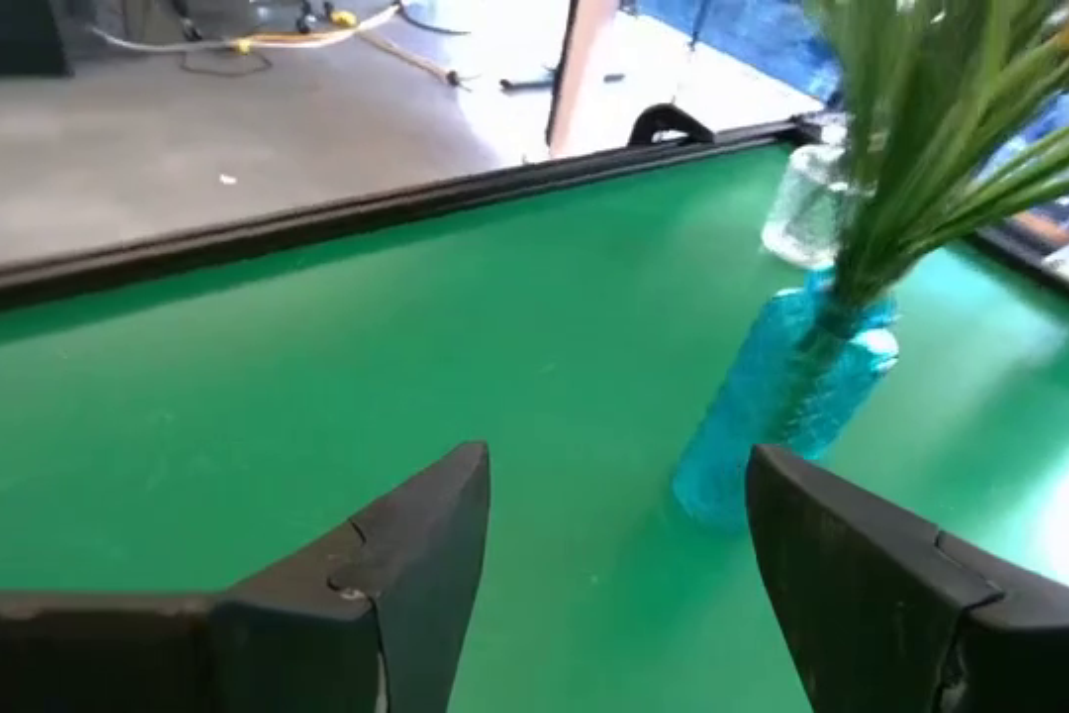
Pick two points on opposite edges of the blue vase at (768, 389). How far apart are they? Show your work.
Actual size ~ 5.2 cm
Endpoints: (733, 362), (833, 440)
Size in pixels = sqrt((833 - 733)**2 + (440 - 362)**2) = 127 px
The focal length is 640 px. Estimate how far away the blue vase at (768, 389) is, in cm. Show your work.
Distance = focal length * actual size / size in pixels = 640 * 5.2 / 127 = 26.2 cm
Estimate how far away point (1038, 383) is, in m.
0.47
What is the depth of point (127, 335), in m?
0.34
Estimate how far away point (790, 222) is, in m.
0.51
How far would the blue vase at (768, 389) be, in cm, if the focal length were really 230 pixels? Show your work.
Distance = focal length * actual size / size in pixels = 230 * 5.2 / 127 = 9.4 cm
